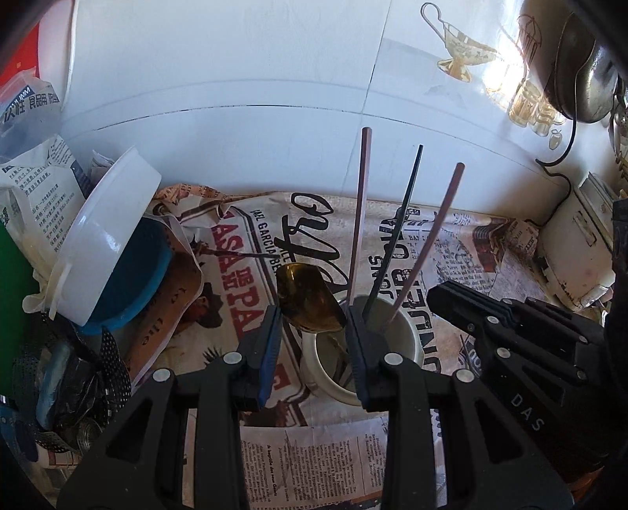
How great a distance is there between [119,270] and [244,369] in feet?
0.707

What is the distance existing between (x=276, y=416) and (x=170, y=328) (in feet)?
0.445

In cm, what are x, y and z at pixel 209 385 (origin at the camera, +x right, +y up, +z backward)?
(-3.3, -4.2, -6.2)

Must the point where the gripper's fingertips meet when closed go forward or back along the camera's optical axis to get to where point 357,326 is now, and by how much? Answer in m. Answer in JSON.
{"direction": "back", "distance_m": 0.032}

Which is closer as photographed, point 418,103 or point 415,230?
point 418,103

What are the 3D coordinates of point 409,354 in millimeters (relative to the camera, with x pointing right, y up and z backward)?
(73, -78, -162)

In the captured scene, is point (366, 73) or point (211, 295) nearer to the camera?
point (366, 73)

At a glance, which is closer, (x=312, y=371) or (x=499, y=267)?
(x=312, y=371)

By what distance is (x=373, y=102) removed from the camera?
22.0 cm

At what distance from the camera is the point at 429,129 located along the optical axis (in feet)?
0.813

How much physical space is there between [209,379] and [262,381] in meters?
0.018

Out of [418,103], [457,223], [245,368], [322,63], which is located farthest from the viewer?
[457,223]

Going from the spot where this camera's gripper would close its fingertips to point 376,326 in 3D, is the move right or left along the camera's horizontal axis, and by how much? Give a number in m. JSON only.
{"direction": "right", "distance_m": 0.050}

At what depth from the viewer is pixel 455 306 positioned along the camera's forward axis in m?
0.121

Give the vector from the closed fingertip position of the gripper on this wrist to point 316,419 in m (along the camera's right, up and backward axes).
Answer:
(0.002, -0.130, -0.067)

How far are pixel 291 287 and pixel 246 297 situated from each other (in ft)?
0.534

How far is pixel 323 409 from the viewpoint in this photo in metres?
0.205

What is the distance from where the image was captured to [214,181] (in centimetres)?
28.1

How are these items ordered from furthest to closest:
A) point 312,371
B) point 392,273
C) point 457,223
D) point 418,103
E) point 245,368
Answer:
point 457,223, point 392,273, point 418,103, point 312,371, point 245,368

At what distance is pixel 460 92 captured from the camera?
0.661 feet

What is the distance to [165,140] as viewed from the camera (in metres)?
0.220

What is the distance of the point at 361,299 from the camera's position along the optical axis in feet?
0.597

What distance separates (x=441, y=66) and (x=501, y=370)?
0.284 meters

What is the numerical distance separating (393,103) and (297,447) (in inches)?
14.66

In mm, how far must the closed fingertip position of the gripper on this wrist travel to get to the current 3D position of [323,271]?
174

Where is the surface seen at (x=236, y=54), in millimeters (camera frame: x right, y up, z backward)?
(-74, 188, -162)

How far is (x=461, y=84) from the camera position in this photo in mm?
193
